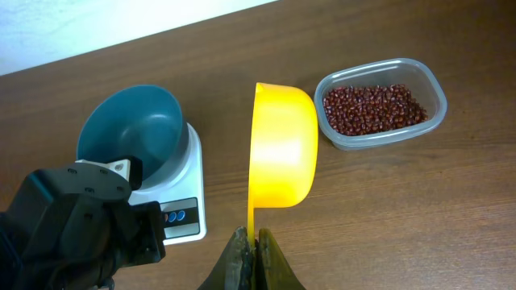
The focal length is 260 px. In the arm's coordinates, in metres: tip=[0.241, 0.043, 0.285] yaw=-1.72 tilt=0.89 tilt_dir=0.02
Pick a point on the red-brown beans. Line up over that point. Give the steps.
Red-brown beans: pixel (375, 109)
Going straight down, the gripper lands at: (300, 261)
Offset right in the image ≈ 0.123 m
Offset up in the image ≈ 0.204 m
Image right, in the arm's axes = (cos(yaw), sin(yaw)) = (cos(-1.72), sin(-1.72)) = (-0.149, -0.989)
Image up, in the arm's axes = (-sin(yaw), cos(yaw)) = (0.989, -0.149)
Move = offset right * image right + offset up * image up = 0.123 * (-0.149, -0.989) + 0.204 * (0.989, -0.149) = (0.183, -0.152) m
Goal = tip + move = (0.241, 0.043) + (0.183, -0.152) = (0.424, -0.109) m
Distance to move = sqrt(0.183^2 + (-0.152)^2) = 0.238 m
Lined up already (within 0.02 m)? 0.238 >= 0.02, so no
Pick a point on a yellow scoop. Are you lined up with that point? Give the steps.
Yellow scoop: pixel (281, 149)
Going straight down, the gripper lands at: (300, 261)
Offset right in the image ≈ 0.011 m (measured in the arm's xy plane; from this camera angle, the point appears left of the landing spot)
Offset up in the image ≈ 0.032 m
Image right, in the arm's axes = (cos(yaw), sin(yaw)) = (cos(-1.72), sin(-1.72)) = (-0.149, -0.989)
Image up, in the arm's axes = (-sin(yaw), cos(yaw)) = (0.989, -0.149)
Move = offset right * image right + offset up * image up = 0.011 * (-0.149, -0.989) + 0.032 * (0.989, -0.149) = (0.030, -0.016) m
Goal = tip + move = (0.241, 0.043) + (0.030, -0.016) = (0.271, 0.027) m
Distance to move = sqrt(0.030^2 + (-0.016)^2) = 0.034 m
Lined up (within 0.02 m)? 0.034 >= 0.02, so no
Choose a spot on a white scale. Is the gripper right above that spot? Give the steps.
White scale: pixel (192, 174)
Going straight down, the gripper lands at: (300, 261)
Offset right in the image ≈ -0.163 m
Offset up in the image ≈ 0.126 m
Image right, in the arm's axes = (cos(yaw), sin(yaw)) = (cos(-1.72), sin(-1.72)) = (-0.149, -0.989)
Image up, in the arm's axes = (-sin(yaw), cos(yaw)) = (0.989, -0.149)
Move = offset right * image right + offset up * image up = -0.163 * (-0.149, -0.989) + 0.126 * (0.989, -0.149) = (0.149, 0.142) m
Goal = tip + move = (0.241, 0.043) + (0.149, 0.142) = (0.390, 0.185) m
Distance to move = sqrt(0.149^2 + 0.142^2) = 0.206 m
Lined up (within 0.02 m)? 0.206 >= 0.02, so no
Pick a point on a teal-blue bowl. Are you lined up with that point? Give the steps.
Teal-blue bowl: pixel (128, 128)
Going straight down, the gripper lands at: (300, 261)
Offset right in the image ≈ -0.278 m
Offset up in the image ≈ 0.206 m
Image right, in the arm's axes = (cos(yaw), sin(yaw)) = (cos(-1.72), sin(-1.72)) = (-0.149, -0.989)
Image up, in the arm's axes = (-sin(yaw), cos(yaw)) = (0.989, -0.149)
Move = offset right * image right + offset up * image up = -0.278 * (-0.149, -0.989) + 0.206 * (0.989, -0.149) = (0.245, 0.244) m
Goal = tip + move = (0.241, 0.043) + (0.245, 0.244) = (0.486, 0.287) m
Distance to move = sqrt(0.245^2 + 0.244^2) = 0.346 m
Lined up (within 0.02 m)? 0.346 >= 0.02, so no
